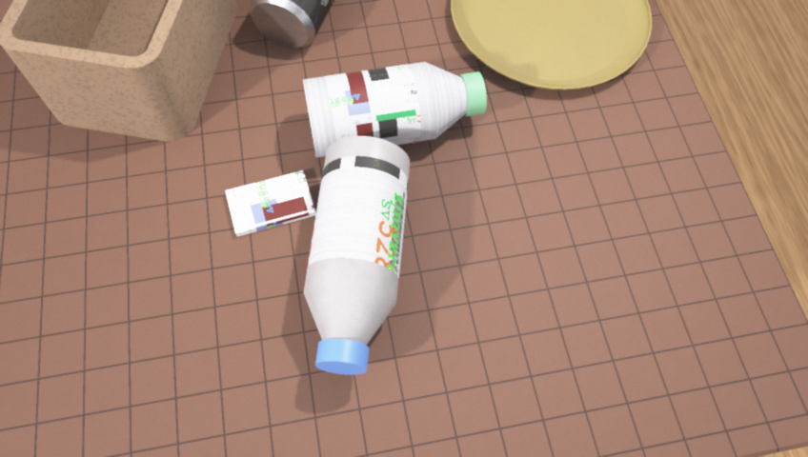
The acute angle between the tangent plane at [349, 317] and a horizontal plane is 30°.
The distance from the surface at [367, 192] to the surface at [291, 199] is 7.7 centimeters.
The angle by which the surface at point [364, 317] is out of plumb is 45°.
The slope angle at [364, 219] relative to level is 10°.
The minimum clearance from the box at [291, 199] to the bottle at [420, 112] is 1.3 centimeters.
